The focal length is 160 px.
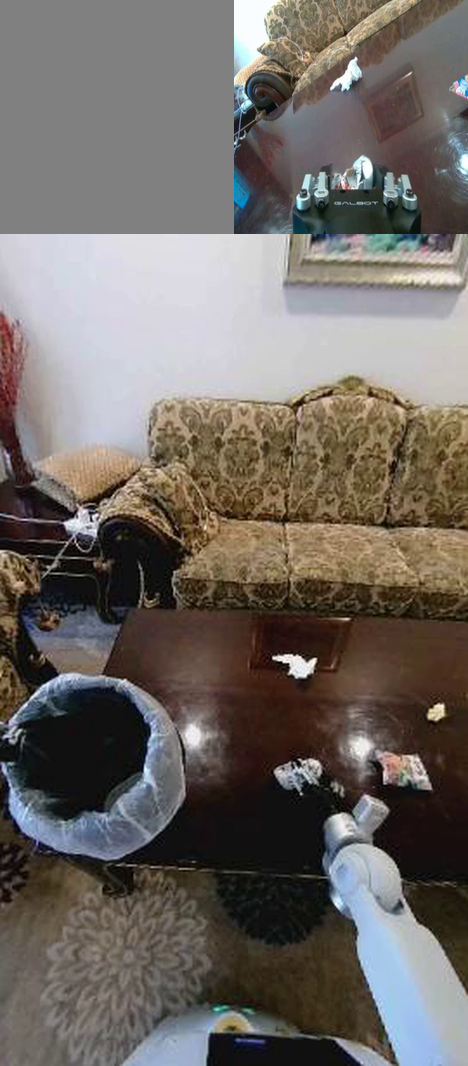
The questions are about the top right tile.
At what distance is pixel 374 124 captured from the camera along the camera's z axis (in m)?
0.313

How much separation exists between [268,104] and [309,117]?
95.2cm

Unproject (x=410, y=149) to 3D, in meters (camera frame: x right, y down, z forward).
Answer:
(0.085, 0.035, 0.234)

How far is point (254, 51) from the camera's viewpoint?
6.374 feet

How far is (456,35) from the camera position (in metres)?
0.380

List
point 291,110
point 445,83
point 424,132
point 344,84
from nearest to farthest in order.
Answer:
point 424,132 < point 445,83 < point 344,84 < point 291,110

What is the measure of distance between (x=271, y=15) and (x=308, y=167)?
66.67 inches

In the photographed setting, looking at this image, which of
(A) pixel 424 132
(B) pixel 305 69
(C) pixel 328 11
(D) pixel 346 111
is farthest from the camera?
(C) pixel 328 11

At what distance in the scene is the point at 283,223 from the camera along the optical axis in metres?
0.258

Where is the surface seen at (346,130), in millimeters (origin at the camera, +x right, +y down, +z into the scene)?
(-11, 22, 351)

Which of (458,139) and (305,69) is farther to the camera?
(305,69)

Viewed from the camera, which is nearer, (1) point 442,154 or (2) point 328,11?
(1) point 442,154

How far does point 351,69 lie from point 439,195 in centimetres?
37.6

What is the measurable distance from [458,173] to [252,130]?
0.878 meters

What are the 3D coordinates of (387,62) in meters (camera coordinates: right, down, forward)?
(0.107, -0.122, 0.479)

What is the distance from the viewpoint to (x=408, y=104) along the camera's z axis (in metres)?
0.303

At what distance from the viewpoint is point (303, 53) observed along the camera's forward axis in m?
1.454

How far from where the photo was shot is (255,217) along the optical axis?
308 millimetres

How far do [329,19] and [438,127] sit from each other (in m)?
1.595

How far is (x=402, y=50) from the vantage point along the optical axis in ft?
1.579

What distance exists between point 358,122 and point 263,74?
1100 millimetres

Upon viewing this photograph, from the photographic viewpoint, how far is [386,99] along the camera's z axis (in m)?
0.350

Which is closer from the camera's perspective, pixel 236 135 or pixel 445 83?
pixel 445 83
